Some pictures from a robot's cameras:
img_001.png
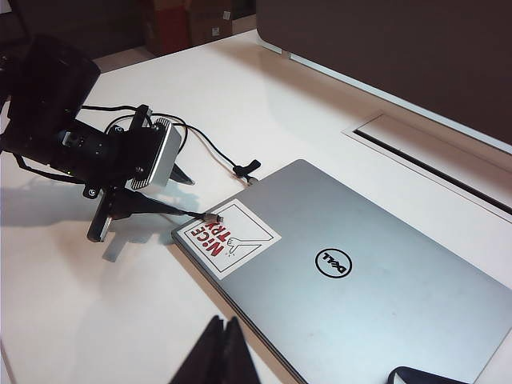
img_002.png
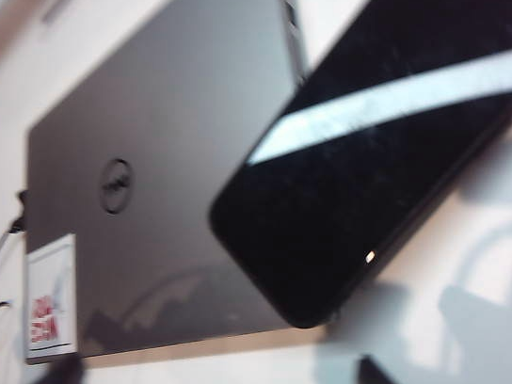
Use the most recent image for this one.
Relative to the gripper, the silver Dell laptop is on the left.
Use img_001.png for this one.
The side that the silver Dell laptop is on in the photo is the right.
